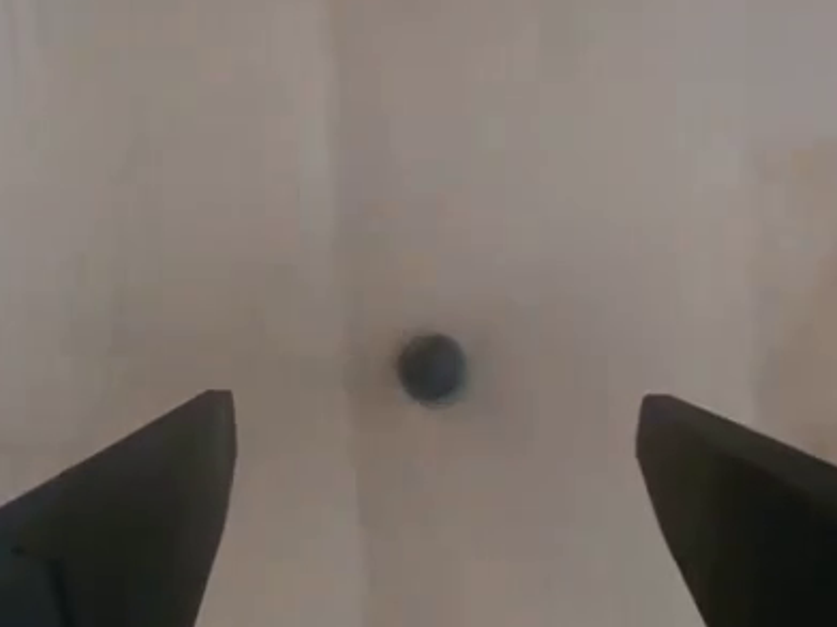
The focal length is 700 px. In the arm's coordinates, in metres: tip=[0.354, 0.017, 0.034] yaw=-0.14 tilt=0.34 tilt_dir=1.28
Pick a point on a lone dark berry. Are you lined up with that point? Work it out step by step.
Lone dark berry: pixel (431, 364)
Spot straight below the gripper: (407, 409)
Error right in the image: about 0.005 m
Error up in the image: about 0.010 m
Image right, in the arm's axes = (cos(yaw), sin(yaw)) = (cos(-0.14), sin(-0.14)) = (0.990, -0.140)
Image up, in the arm's axes = (-sin(yaw), cos(yaw)) = (0.140, 0.990)
Move = error right * image right + error up * image up = 0.005 * (0.990, -0.140) + 0.010 * (0.140, 0.990) = (0.006, 0.009) m
Goal = tip + move = (0.354, 0.017) + (0.006, 0.009) = (0.360, 0.026) m
Length of the move = sqrt(0.006^2 + 0.009^2) = 0.011 m
Lined up (within 0.02 m)? 0.011 < 0.02, so yes
